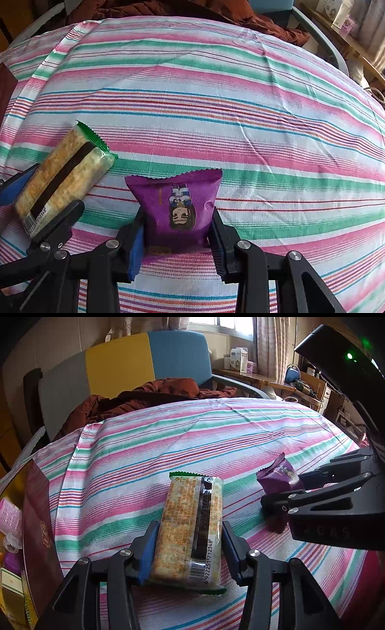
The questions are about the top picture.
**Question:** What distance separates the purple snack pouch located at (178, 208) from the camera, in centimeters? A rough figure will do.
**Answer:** 9

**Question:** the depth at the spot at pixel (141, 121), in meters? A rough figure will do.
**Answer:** 0.15

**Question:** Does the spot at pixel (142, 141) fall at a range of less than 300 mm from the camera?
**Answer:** Yep

